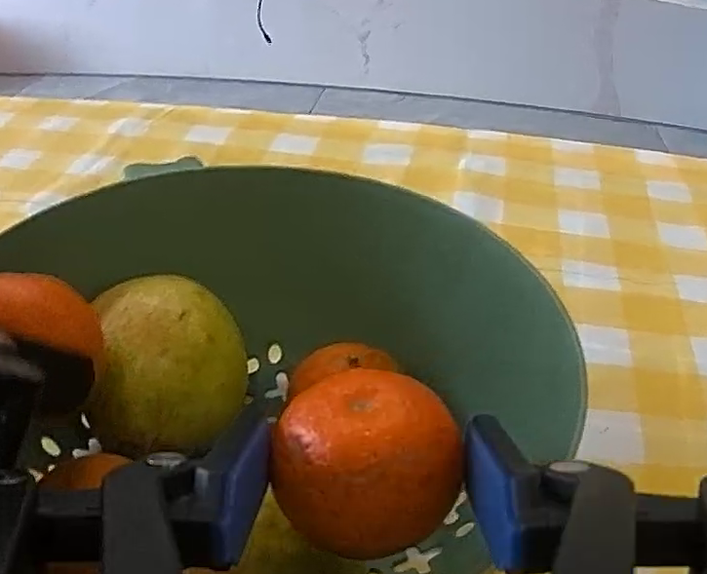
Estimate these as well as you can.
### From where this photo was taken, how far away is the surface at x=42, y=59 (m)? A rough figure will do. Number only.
1.8

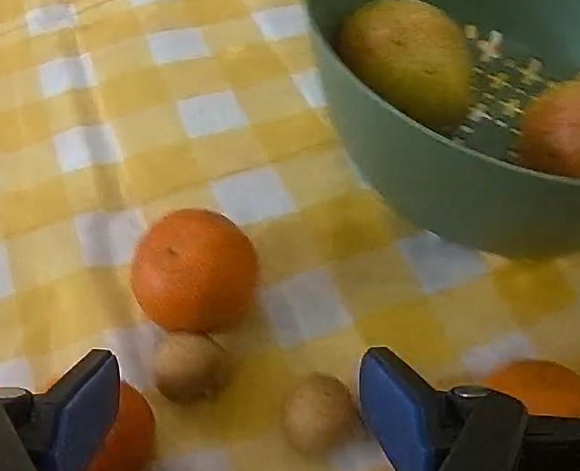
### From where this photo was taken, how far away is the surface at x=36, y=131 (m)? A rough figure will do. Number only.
0.3

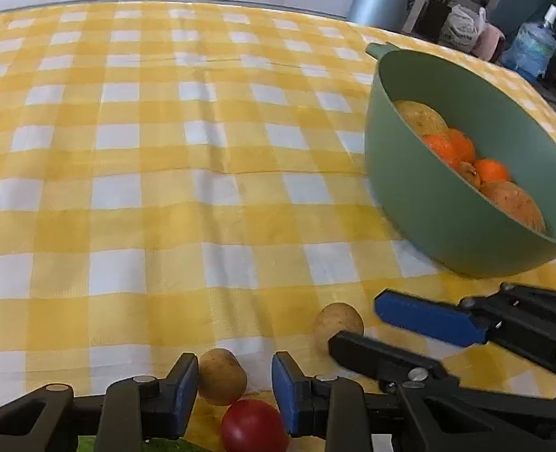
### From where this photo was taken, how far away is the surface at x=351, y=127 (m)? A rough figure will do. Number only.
0.3

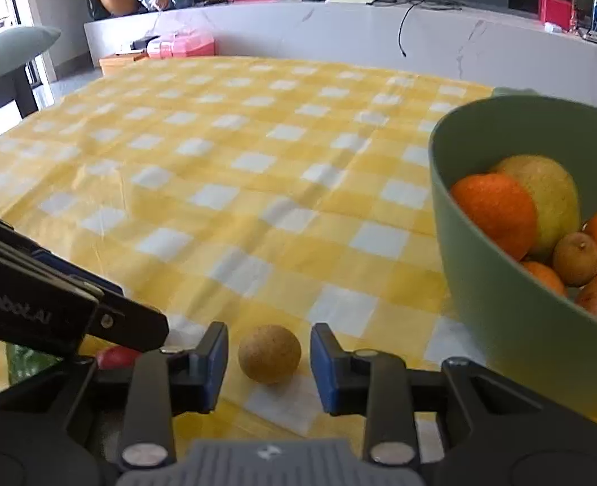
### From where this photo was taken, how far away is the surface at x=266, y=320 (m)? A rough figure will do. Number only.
0.2

